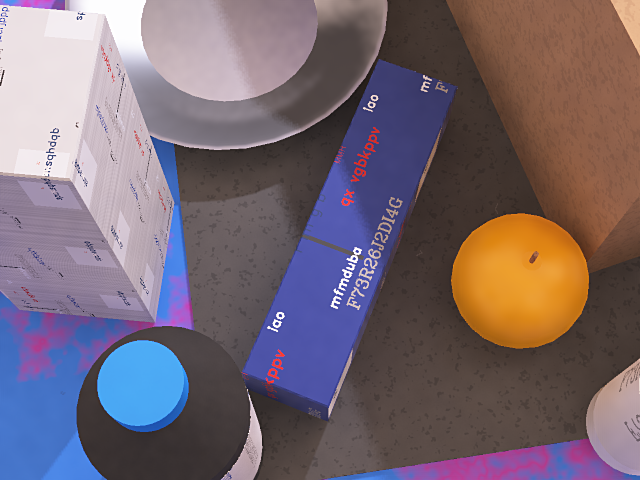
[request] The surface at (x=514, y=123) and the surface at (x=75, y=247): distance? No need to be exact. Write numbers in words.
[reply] Two hundred fifty-three millimetres
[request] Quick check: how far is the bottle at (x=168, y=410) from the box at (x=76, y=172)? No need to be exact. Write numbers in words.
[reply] Ninety millimetres
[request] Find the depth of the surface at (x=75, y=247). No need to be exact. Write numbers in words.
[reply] Four hundred sixteen millimetres
